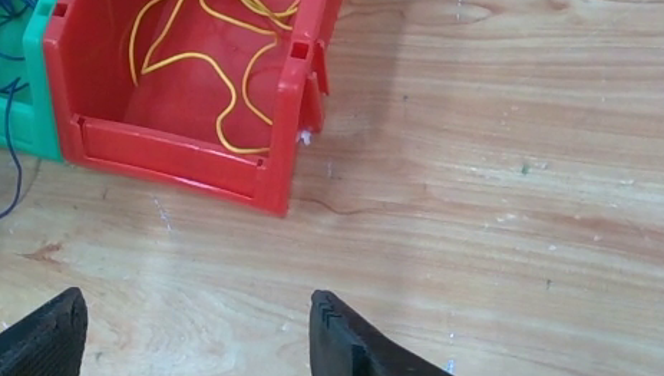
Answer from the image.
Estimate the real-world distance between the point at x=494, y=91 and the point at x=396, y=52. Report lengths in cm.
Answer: 5.2 centimeters
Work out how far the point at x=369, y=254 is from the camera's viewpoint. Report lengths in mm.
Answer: 304 millimeters
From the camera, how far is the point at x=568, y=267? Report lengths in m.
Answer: 0.295 meters
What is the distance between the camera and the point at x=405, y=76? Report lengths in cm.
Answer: 33.0 centimeters
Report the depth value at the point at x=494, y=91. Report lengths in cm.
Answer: 32.4 centimeters
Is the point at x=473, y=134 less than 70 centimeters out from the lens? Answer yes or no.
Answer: yes
